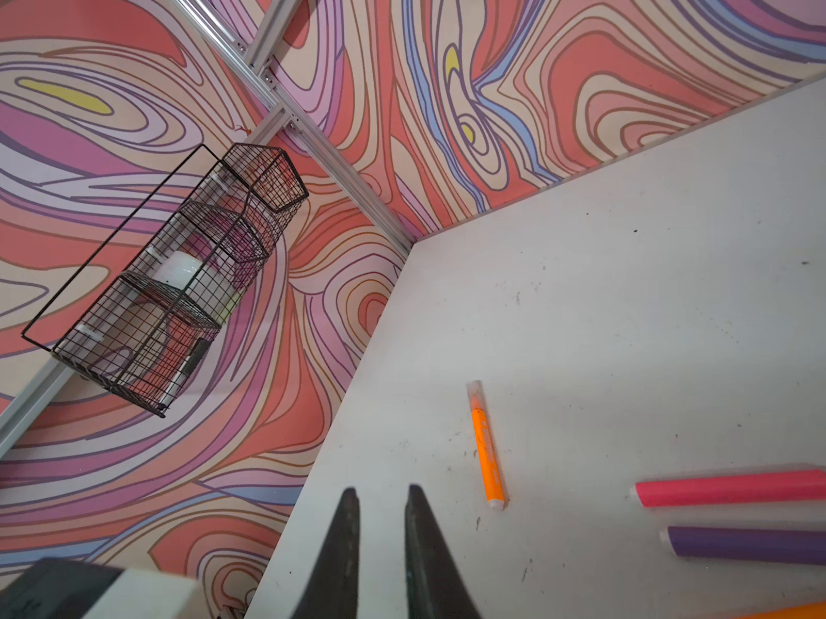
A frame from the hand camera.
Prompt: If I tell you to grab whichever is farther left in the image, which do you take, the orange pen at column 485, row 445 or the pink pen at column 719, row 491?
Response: the orange pen

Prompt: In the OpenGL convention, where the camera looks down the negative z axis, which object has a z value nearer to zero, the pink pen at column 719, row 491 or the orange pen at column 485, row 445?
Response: the pink pen

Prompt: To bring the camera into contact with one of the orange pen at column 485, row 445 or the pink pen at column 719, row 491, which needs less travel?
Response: the pink pen

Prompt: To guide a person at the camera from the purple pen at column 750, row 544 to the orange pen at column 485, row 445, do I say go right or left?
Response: left

